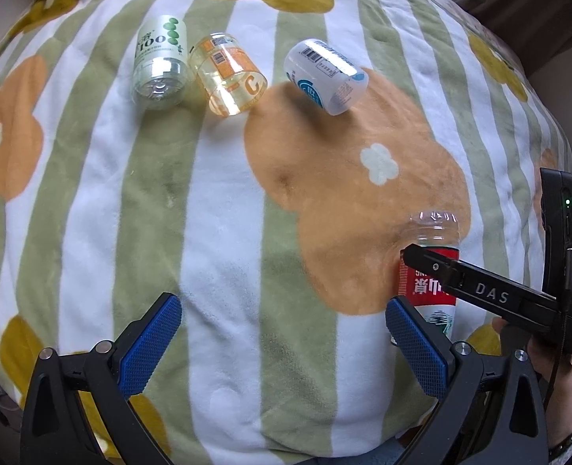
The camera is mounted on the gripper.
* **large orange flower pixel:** (362, 190)
